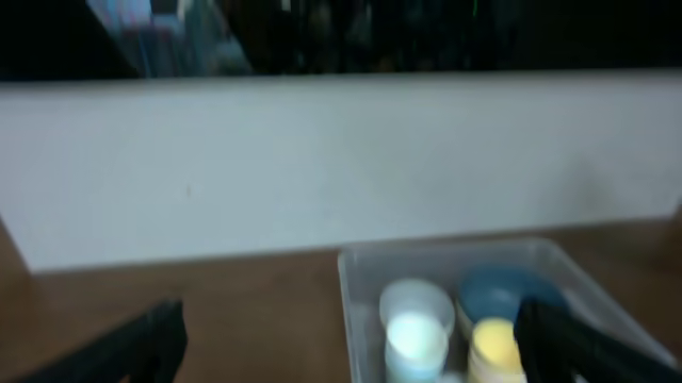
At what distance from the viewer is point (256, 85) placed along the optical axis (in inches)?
24.51

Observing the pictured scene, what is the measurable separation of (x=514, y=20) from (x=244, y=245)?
708 millimetres

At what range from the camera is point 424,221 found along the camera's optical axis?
819 millimetres

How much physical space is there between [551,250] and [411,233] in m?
0.309

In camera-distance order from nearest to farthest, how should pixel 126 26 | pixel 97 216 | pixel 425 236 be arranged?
pixel 126 26, pixel 97 216, pixel 425 236

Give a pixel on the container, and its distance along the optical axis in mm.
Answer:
(357, 287), 631 mm

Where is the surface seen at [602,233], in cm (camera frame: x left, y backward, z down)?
(-65.7, -86.7, 10.5)

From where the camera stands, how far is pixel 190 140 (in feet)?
2.150

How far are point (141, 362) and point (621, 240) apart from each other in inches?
41.73

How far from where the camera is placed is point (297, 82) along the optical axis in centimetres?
62.9

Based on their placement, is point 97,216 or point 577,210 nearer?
point 97,216

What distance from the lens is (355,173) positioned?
2.410ft

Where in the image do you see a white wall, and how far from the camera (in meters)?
[319, 160], 0.709 meters

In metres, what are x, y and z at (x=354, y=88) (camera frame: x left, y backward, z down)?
(-0.021, -0.649, -0.194)

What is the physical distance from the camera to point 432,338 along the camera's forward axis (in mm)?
451

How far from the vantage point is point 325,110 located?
661 millimetres

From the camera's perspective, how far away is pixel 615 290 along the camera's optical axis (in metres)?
0.691

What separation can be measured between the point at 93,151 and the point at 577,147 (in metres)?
1.008

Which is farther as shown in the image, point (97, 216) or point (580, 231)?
point (580, 231)
